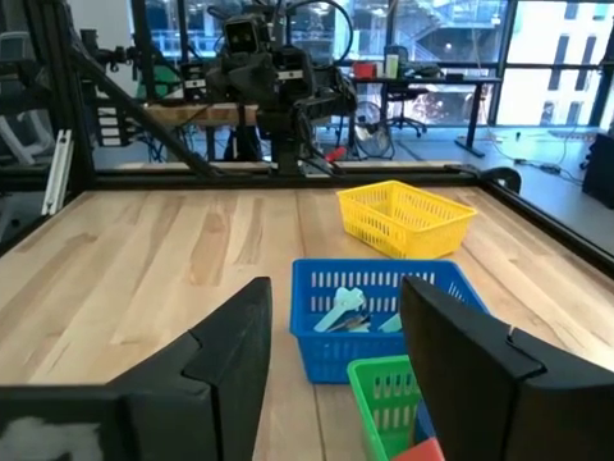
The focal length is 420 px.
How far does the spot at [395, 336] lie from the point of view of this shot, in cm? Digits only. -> 29.3
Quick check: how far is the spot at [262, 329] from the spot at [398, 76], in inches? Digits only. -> 147.0
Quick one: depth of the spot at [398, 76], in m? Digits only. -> 3.496
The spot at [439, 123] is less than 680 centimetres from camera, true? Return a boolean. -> True
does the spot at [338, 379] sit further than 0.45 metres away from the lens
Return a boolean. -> False
